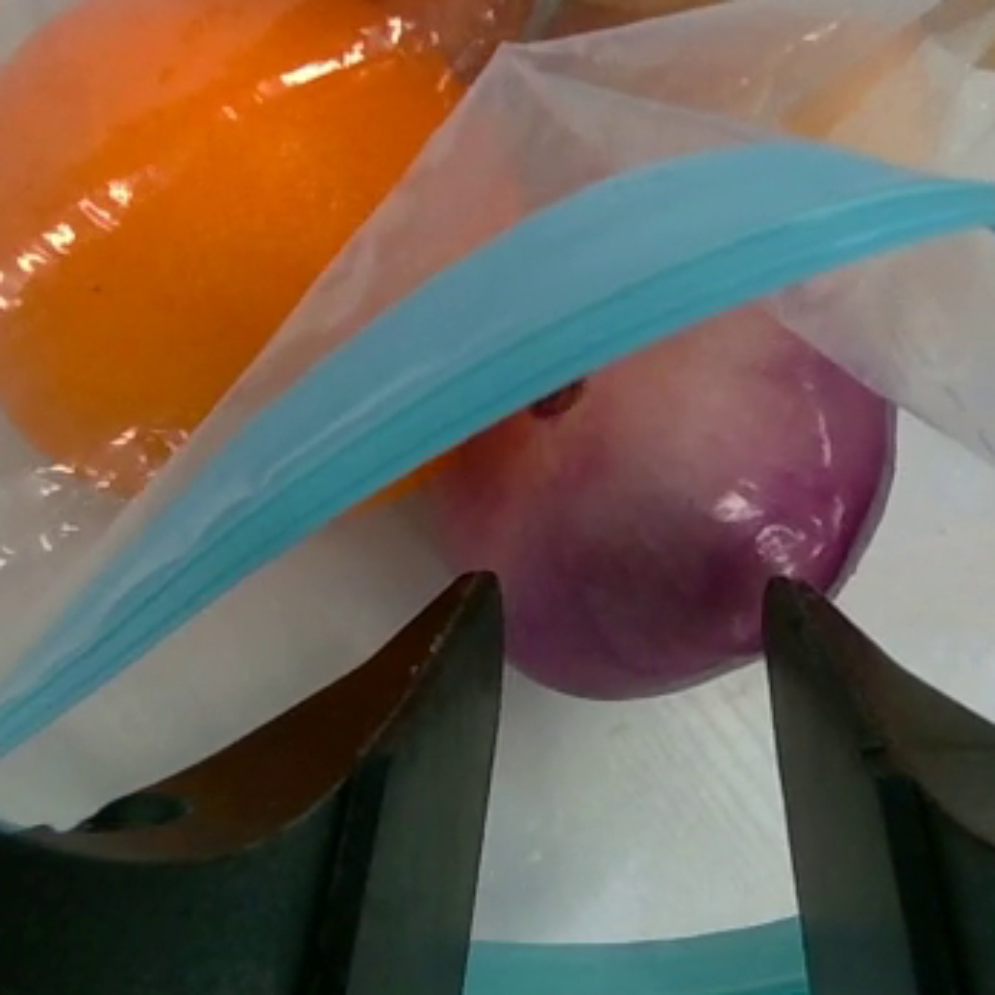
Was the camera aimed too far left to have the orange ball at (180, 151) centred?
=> no
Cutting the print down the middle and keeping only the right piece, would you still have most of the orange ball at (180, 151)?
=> no
